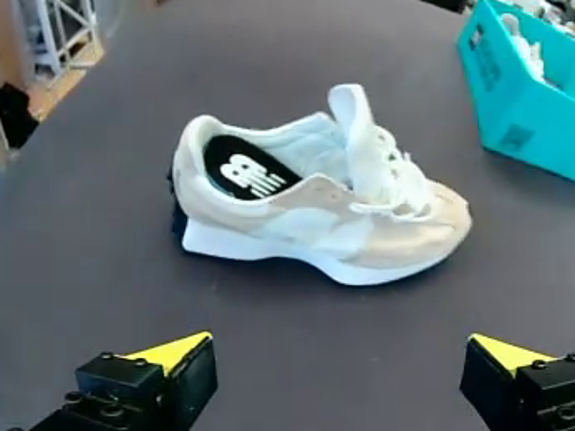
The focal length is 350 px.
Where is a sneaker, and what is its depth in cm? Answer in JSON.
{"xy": [318, 196], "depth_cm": 25.1}
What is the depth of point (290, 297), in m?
0.31
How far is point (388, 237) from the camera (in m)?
0.30
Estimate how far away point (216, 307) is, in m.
0.29
